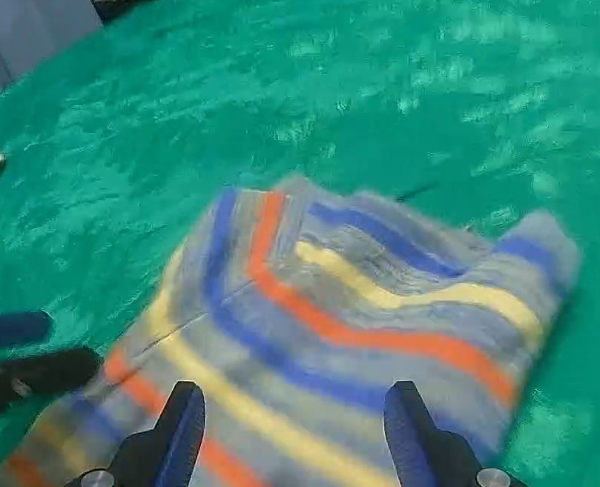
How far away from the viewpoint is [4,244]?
38.6cm

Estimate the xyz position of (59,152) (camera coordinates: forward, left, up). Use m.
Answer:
(0.497, 0.287, 0.114)

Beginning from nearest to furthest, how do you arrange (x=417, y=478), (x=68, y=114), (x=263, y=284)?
(x=417, y=478), (x=263, y=284), (x=68, y=114)

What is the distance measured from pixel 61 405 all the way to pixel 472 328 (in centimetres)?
20.4

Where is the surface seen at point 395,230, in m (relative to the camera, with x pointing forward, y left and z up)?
(0.236, -0.049, 0.007)

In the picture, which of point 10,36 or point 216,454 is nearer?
point 216,454

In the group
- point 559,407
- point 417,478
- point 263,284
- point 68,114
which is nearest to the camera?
point 417,478

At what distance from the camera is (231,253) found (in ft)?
0.855

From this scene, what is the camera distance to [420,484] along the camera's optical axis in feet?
0.273

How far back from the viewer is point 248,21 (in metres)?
0.670

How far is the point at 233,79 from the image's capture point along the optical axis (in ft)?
1.602

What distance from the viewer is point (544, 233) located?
198mm

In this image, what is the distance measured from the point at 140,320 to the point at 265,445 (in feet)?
0.354

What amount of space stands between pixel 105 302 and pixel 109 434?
4.27 inches

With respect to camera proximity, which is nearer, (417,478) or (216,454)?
(417,478)

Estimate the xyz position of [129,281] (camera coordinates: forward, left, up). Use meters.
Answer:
(0.294, 0.114, -0.024)

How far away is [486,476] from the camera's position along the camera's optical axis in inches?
2.89

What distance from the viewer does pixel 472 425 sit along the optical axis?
0.149 m

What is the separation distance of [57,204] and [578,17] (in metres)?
0.598

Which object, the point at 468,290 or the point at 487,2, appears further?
the point at 487,2

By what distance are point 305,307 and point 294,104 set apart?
0.235m

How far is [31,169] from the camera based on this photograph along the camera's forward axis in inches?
19.45

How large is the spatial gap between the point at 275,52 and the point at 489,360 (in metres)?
0.462
